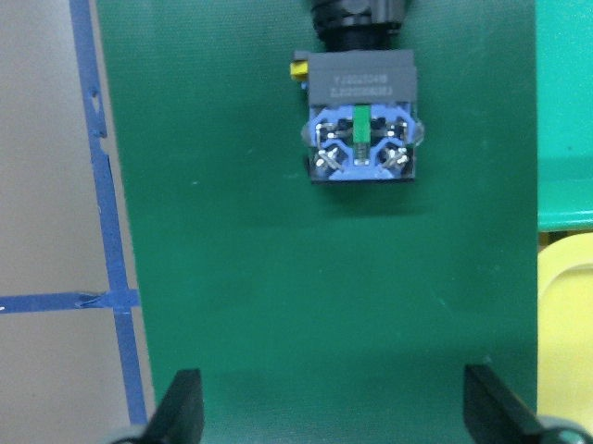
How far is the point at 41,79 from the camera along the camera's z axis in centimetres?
22.2

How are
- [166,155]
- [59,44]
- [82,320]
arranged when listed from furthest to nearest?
1. [82,320]
2. [59,44]
3. [166,155]

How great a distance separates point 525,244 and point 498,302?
2.4 centimetres

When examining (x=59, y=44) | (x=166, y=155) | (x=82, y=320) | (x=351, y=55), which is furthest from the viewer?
(x=82, y=320)

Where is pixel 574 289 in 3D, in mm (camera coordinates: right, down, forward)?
(148, 36, 230)

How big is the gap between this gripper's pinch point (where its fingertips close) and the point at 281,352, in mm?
20

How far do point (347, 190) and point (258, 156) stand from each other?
1.35 inches

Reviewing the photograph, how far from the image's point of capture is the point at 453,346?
16.4 centimetres

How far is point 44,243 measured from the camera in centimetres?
23.4

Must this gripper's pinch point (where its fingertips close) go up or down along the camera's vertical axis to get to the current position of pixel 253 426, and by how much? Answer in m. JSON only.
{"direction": "down", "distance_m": 0.023}

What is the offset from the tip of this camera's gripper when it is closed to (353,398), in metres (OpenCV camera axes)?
(0.010, 0.011, 0.008)

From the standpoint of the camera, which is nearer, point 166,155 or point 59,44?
point 166,155

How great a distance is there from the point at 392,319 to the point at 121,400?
0.568ft

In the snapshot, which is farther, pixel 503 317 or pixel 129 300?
pixel 129 300

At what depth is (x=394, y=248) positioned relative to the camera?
0.159 metres

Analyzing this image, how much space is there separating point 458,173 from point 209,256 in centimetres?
9.5

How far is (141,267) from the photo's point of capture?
161 millimetres

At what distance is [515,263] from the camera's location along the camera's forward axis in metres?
0.159

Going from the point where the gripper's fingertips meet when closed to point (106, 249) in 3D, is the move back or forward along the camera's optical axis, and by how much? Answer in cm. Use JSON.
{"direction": "forward", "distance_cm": 7.3}

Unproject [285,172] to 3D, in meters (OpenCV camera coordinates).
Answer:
(-0.005, -0.018, 0.156)

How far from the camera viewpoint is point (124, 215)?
0.757 feet

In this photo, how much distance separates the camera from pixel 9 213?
23.2cm

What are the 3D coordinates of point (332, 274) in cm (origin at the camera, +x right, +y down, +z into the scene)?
(1.3, 2.0, 16.1)

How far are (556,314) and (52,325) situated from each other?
27.8 cm

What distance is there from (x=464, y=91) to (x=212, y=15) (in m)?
0.091

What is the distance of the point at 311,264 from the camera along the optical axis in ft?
0.526

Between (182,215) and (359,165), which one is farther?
(182,215)
